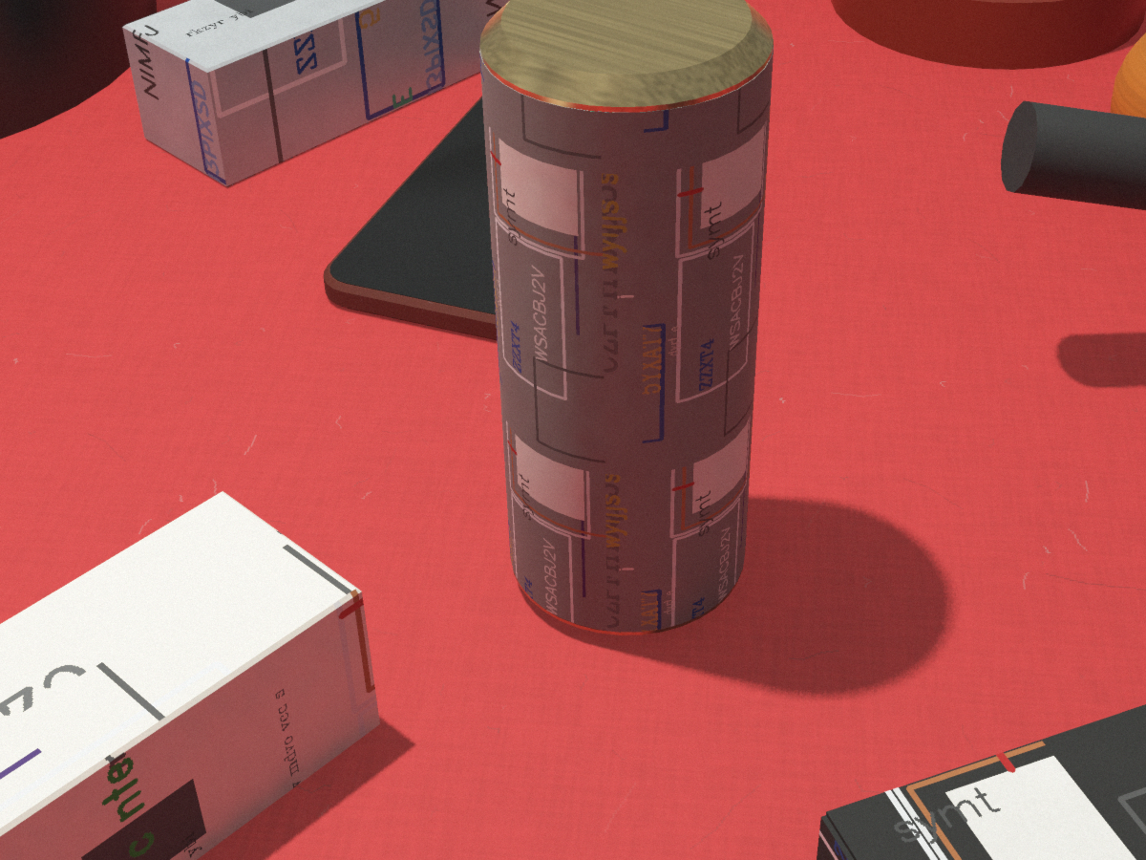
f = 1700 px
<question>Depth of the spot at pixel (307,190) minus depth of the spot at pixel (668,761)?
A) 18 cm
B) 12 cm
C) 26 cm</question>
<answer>A</answer>
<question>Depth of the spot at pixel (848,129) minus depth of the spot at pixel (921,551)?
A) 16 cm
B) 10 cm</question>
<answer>A</answer>
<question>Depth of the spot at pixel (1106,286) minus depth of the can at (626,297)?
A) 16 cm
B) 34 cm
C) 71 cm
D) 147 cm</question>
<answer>A</answer>
